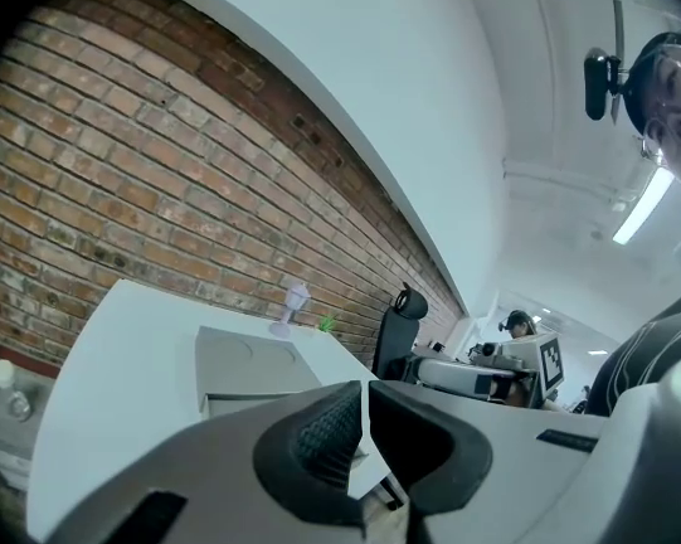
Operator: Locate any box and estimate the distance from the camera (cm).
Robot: column 248, row 354, 34.6 cm
